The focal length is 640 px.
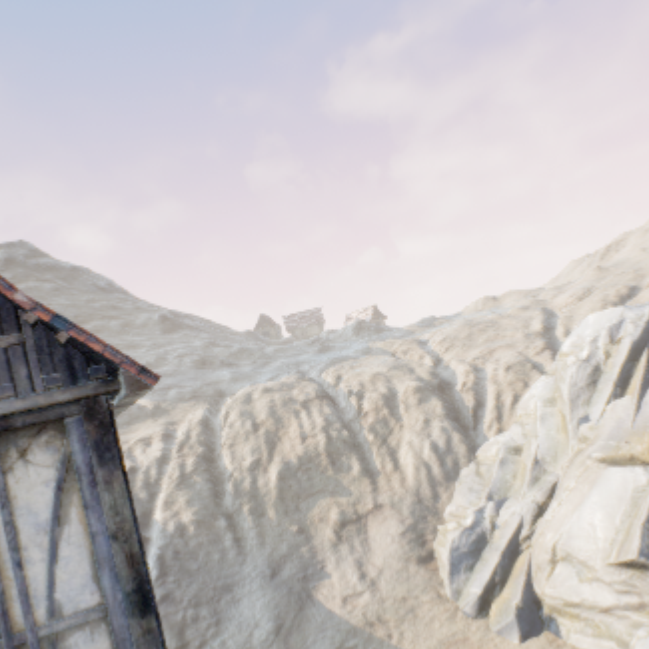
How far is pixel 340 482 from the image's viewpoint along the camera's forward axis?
36897 mm

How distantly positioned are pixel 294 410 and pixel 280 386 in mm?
5321

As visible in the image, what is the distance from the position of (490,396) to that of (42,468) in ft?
123

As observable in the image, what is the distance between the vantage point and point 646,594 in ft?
71.4

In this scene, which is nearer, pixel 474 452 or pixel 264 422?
pixel 474 452

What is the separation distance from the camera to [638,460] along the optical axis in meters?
25.7

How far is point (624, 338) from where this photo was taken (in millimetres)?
30221

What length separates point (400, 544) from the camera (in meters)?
30.8

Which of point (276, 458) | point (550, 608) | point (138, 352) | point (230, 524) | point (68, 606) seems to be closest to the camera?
point (68, 606)

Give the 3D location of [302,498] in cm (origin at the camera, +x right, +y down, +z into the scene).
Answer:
(-133, 1015, 3600)

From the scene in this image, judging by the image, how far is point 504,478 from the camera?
3157 centimetres

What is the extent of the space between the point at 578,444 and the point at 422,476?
31.0 feet

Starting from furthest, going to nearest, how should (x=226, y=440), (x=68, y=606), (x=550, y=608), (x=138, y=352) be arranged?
(x=138, y=352)
(x=226, y=440)
(x=550, y=608)
(x=68, y=606)

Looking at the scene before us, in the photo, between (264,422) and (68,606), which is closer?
(68,606)

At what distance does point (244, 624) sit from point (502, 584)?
11207 mm

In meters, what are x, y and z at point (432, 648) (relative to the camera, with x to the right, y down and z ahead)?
(4.12, 12.60, 24.08)

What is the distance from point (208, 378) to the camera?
62353 mm

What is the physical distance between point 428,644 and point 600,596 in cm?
659

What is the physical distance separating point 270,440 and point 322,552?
38.4 ft

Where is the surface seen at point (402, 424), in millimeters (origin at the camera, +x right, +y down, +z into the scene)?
(4900, 6631, 40940)

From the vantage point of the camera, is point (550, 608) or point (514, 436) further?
point (514, 436)

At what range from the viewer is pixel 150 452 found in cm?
4333

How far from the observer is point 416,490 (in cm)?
3479
